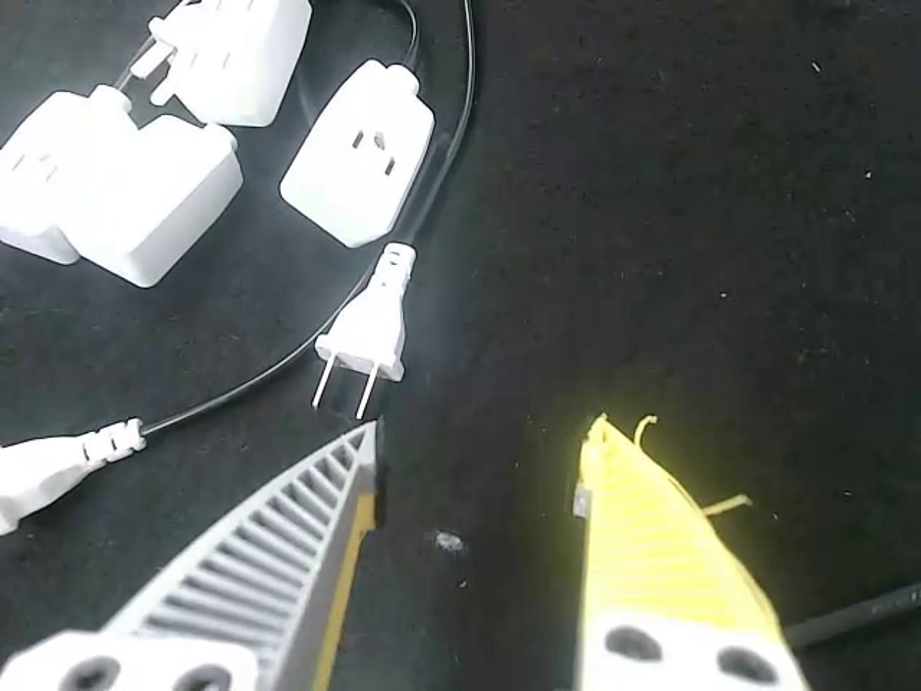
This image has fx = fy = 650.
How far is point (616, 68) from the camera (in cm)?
22.8
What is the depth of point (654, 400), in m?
0.18
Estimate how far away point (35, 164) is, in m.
0.19
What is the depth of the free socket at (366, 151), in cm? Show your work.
Real size ~ 3.2 cm
Edges: (316, 122), (414, 178)
Apparent size = sqrt((414 - 316)**2 + (178 - 122)**2) = 113 px
Distance from the camera = focal length * real size / apparent size = 650 * 3.2 / 113 = 18.4 cm
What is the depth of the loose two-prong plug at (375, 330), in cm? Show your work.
Real size ~ 2.0 cm
Edges: (331, 326), (404, 334)
Apparent size = sqrt((404 - 331)**2 + (334 - 326)**2) = 73 px
Distance from the camera = focal length * real size / apparent size = 650 * 2.0 / 73 = 17.8 cm
